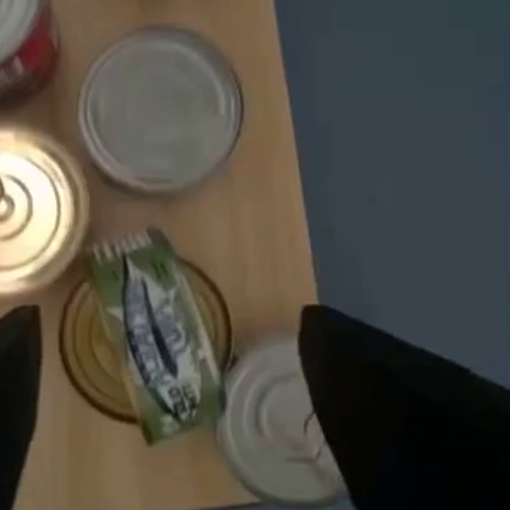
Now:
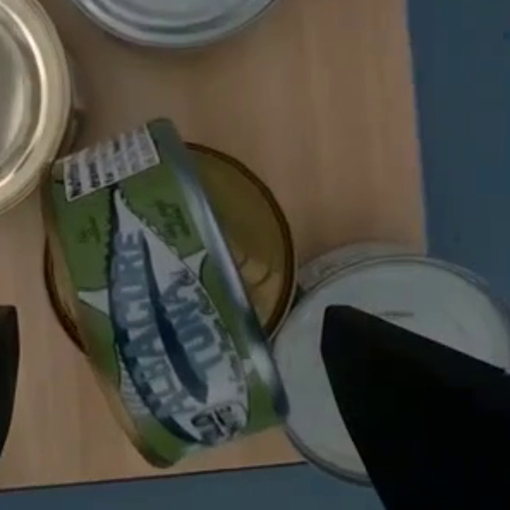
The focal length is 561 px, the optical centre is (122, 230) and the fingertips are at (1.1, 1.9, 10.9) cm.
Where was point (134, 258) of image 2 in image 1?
[138, 290]
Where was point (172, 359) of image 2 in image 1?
[159, 348]
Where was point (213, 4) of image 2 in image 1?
[181, 166]
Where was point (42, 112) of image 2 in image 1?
[71, 221]
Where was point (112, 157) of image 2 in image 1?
[124, 242]
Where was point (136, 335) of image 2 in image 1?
[138, 332]
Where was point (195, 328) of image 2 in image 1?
[171, 329]
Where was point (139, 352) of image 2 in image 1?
[140, 342]
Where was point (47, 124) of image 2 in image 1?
[74, 229]
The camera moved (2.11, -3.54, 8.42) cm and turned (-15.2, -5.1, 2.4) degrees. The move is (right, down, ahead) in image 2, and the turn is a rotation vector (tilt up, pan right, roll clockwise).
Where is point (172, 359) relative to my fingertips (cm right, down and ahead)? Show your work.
In image 1: (159, 348)
Lens distortion: small
Without the rotation = (159, 348) rotated by (15.2, 5.1, -2.4) degrees = (210, 195)
Shift in y = 195 - 359 = -164 px
Pixels from centre = 195 - 230 = -35 px
Depth = (focal length * move down - pixels from centre * move ahead) / shift = (561 * (-3.54) - (-35) * 8.42) / (-164) = (-1985.94 - (-294.7)) / (-164) = -1691.24 / (-164) = 10.3 cm
Right of the camera = (x - centre x) * depth / focal length = (172 - 122) * 10.3 / 561 = 0.9 cm
Down from the camera = (y - centre y) * depth / focal length = (359 - 230) * 10.3 / 561 = 2.4 cm
From the fingertips = (right, down, depth) - fingertips = (0.9, 2.4, 10.3) - (1.1, 1.9, 10.9) = (-0.2, 0.5, -0.6) cm
Between the fingers? yes
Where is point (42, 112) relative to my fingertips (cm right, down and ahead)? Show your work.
In image 1: (71, 221)
Lens distortion: small
Without the rotation = (71, 221) rotated by (15.2, 5.1, -2.4) degrees = (117, 69)
Shift in x = 117 - 42 = 75 px
Pixels from centre = 117 - 122 = -5 px
Depth = (focal length * move right - pixels from centre * move ahead) / shift = (561 * 2.11 - (-5) * 8.42) / 75 = (1183.71 - (-42.1)) / 75 = 1225.81 / 75 = 16.3 cm
Right of the camera = (x - centre x) * depth / focal length = (42 - 122) * 16.3 / 561 = -2.3 cm
Down from the camera = (y - centre y) * depth / focal length = (112 - 230) * 16.3 / 561 = -3.4 cm
From the fingertips = (right, down, depth) - fingertips = (-2.3, -3.4, 16.3) - (1.1, 1.9, 10.9) = (-3.4, -5.3, 5.4) cm
Between the fingers? no
